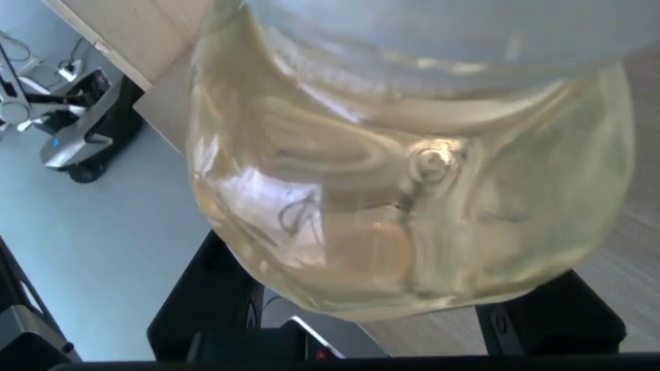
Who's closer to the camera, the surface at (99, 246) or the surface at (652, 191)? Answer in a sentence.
Measured from the camera, the closer of the surface at (99, 246) and the surface at (652, 191) is the surface at (652, 191).
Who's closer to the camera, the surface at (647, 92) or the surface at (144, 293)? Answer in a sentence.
Measured from the camera, the closer of the surface at (647, 92) and the surface at (144, 293) is the surface at (647, 92).
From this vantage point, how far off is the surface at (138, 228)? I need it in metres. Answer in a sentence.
The surface at (138, 228) is at a depth of 1.49 metres.
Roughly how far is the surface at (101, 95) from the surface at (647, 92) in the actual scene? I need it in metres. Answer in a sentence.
The distance of the surface at (101, 95) from the surface at (647, 92) is about 1.94 metres.
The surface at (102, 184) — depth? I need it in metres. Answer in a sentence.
From where the picture was taken, the surface at (102, 184) is about 1.70 metres away.
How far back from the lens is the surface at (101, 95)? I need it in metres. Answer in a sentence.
The surface at (101, 95) is at a depth of 1.62 metres.
